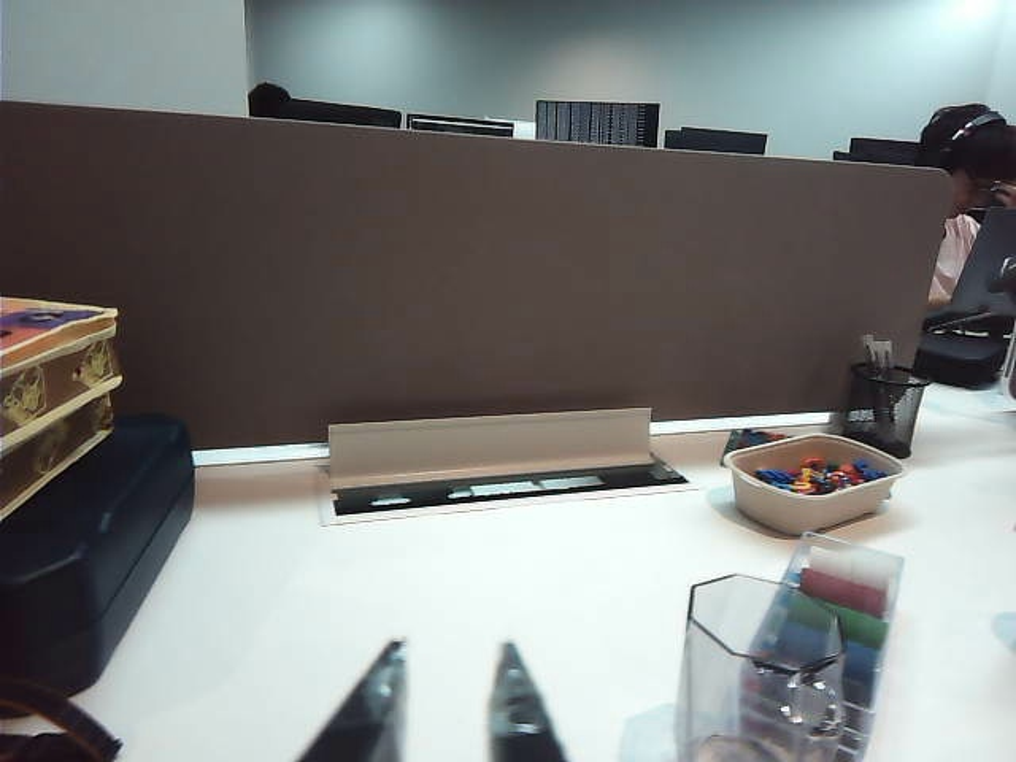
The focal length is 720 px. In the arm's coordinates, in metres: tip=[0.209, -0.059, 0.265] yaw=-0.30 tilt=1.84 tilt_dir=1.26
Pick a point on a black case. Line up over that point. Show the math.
Black case: pixel (86, 546)
Spot straight below the gripper: below the image
Gap right in the image ~ -0.246 m
Gap up in the image ~ 0.311 m
Image right, in the arm's axes = (cos(yaw), sin(yaw)) = (cos(-0.30), sin(-0.30)) = (0.955, -0.296)
Image up, in the arm's axes = (-sin(yaw), cos(yaw)) = (0.296, 0.955)
Move = gap right * image right + gap up * image up = -0.246 * (0.955, -0.296) + 0.311 * (0.296, 0.955) = (-0.143, 0.370) m
New position = tip + move = (0.209, -0.059) + (-0.143, 0.370) = (0.066, 0.311) m
Distance to move = sqrt((-0.143)**2 + 0.370**2) = 0.397 m
Lined up before the move (within 0.02 m)? 0.397 >= 0.02, so no
